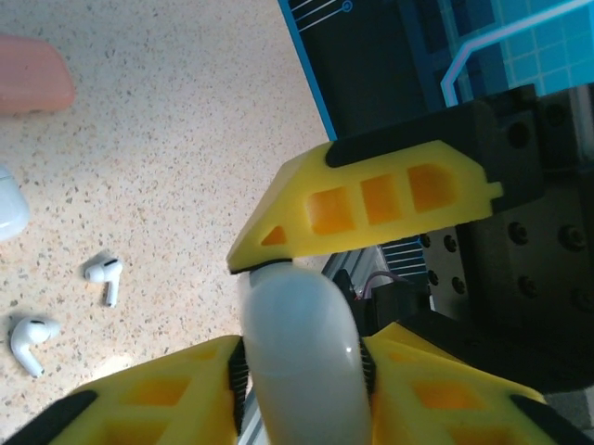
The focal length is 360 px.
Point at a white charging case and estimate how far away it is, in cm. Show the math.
Position in the image: (299, 306)
Endpoints: (249, 365), (359, 348)
Apparent size = √((359 - 249)² + (365 - 348)²) = 111 px
Real size ≈ 2.1 cm
Distance = focal length · real size / apparent size = 360 · 2.1 / 111 = 6.8 cm
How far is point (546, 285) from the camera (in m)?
0.098
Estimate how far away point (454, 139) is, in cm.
7.8
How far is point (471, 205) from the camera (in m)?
0.081
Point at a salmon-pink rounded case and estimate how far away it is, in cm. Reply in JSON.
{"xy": [32, 74], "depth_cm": 21.4}
